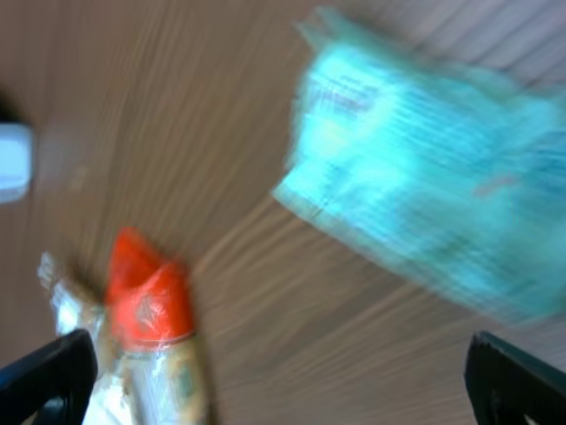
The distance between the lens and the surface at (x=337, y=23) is 15.9 centimetres.
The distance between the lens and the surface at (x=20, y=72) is 35.3 centimetres.
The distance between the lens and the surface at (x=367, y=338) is 20.0 centimetres.
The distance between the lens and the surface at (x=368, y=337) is 19.9 centimetres.
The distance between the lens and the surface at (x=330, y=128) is 16.9 centimetres.
